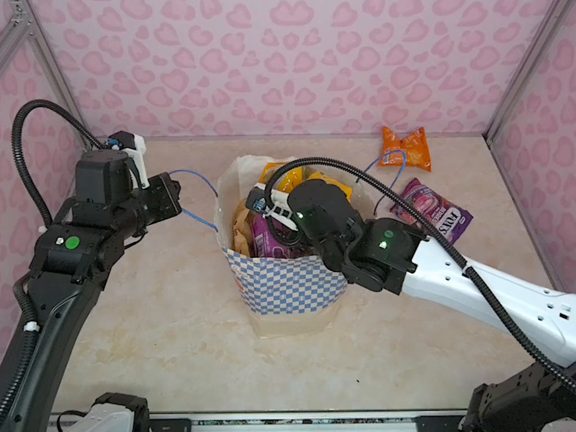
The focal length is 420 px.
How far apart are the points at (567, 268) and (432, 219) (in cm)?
32.2
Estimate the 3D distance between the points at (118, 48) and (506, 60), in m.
0.98
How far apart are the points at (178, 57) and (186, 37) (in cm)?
6.4
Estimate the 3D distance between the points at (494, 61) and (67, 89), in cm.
110.6
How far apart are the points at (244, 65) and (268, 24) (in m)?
0.13
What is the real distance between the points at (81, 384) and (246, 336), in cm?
32.9
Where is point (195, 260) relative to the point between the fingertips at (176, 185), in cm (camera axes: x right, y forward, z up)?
-0.9, 25.0, -18.0
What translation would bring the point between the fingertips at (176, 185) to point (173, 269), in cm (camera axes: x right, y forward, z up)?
-5.7, 23.5, -19.7
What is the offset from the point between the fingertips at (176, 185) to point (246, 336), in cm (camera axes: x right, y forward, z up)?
11.4, 14.2, -31.4
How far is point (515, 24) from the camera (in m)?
1.01
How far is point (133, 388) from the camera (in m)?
0.81
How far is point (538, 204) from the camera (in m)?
1.09
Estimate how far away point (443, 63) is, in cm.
108.5
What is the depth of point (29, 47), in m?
0.98
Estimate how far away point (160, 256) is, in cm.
98.6
